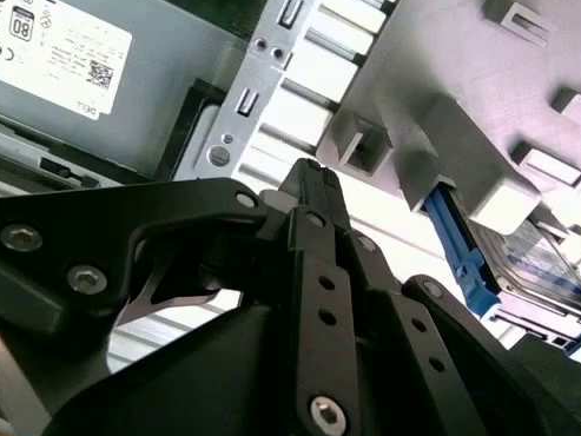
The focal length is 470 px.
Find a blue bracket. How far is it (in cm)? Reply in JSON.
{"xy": [464, 261], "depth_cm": 28.2}
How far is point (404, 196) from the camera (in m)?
0.38
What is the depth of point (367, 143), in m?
0.36
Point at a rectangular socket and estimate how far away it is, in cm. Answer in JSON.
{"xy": [504, 12], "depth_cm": 29.6}
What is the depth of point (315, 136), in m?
0.38
